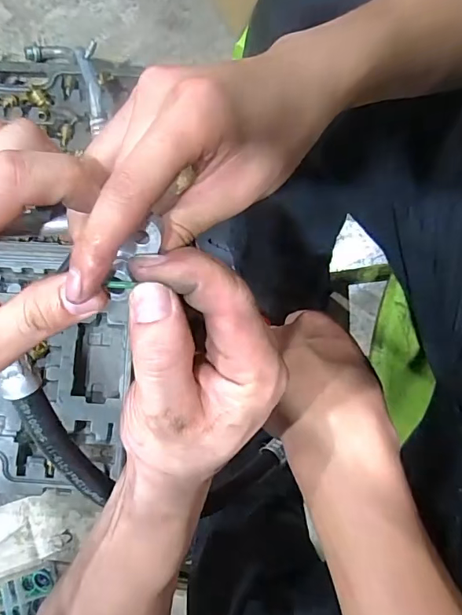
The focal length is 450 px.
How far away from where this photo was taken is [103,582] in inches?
9.72

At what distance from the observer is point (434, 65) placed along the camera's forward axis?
0.277 m

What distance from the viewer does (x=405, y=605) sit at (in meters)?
0.204

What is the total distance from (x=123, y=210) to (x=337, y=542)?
0.179 metres

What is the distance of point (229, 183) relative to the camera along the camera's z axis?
0.637 feet

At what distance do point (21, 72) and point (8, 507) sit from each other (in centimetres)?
73.1

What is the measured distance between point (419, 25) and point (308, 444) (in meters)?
0.214

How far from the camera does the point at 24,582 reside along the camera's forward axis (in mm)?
574

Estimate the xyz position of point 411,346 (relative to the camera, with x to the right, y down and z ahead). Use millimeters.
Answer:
(185, 45, 550)

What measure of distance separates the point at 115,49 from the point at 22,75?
189 mm

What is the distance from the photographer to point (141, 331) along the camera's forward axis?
0.563 ft

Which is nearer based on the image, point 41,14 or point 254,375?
point 254,375

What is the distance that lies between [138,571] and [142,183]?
0.667ft

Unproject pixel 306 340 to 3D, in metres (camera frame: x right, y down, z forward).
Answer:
(0.040, 0.021, 0.292)

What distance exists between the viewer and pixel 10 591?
22.25 inches

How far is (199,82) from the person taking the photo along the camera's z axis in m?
0.163

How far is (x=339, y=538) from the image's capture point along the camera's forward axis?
0.723 feet

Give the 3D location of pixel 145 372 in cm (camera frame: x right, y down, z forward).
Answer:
(-3.6, 2.5, 17.1)

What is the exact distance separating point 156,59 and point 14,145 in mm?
797
